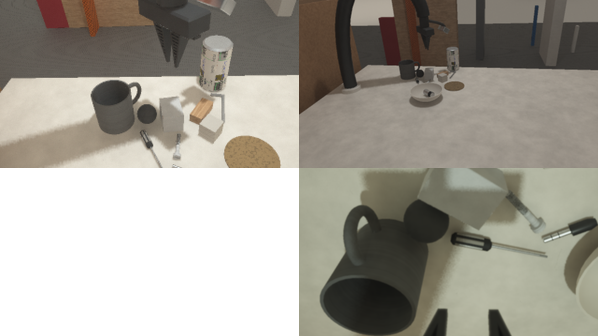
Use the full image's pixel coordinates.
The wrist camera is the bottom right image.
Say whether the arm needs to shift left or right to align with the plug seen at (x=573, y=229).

Pretty sure it's right.

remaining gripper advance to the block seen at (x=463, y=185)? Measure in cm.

Around 11 centimetres to go.

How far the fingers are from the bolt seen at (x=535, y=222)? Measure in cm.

Around 17 centimetres to the bolt seen at (x=535, y=222).

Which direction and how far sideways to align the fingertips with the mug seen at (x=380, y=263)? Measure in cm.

My estimate is 7 centimetres to the left.

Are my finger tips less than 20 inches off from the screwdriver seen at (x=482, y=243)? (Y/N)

Y.

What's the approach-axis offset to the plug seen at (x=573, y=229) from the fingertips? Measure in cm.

The plug seen at (x=573, y=229): 15 centimetres.

